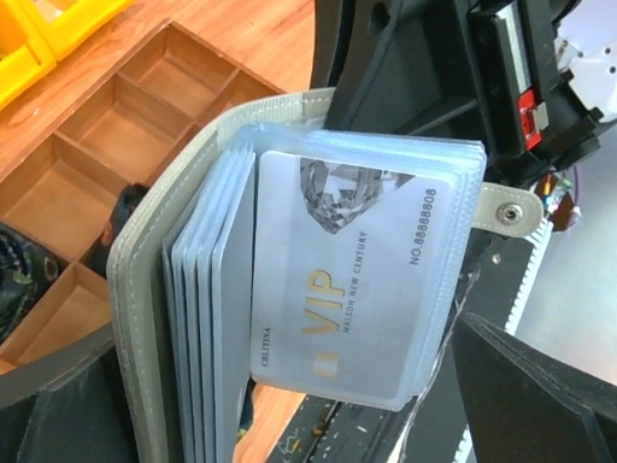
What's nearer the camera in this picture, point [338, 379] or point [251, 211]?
point [251, 211]

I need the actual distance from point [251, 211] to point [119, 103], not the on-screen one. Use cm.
42.0 centimeters

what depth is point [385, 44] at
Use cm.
15.6 centimeters

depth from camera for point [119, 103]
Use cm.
50.3 centimeters

